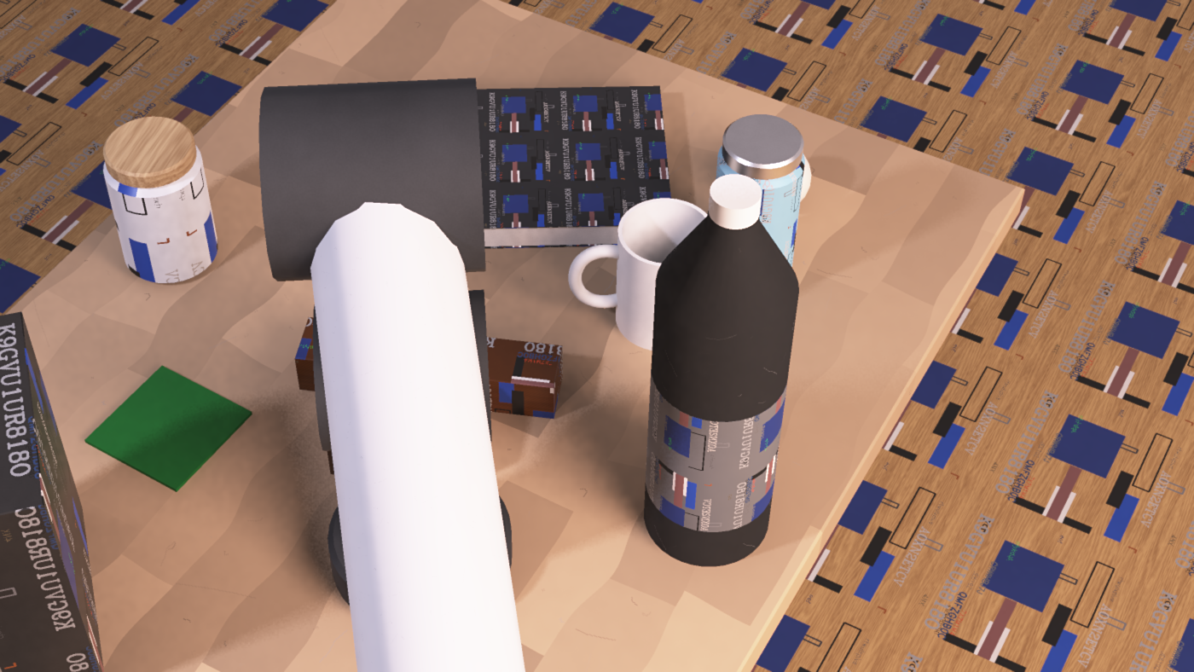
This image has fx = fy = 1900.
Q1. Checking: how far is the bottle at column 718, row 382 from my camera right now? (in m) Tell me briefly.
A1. Depth: 1.16 meters.

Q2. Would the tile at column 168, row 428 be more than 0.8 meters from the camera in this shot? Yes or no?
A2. Yes.

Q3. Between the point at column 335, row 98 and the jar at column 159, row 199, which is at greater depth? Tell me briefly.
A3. It's the jar at column 159, row 199.

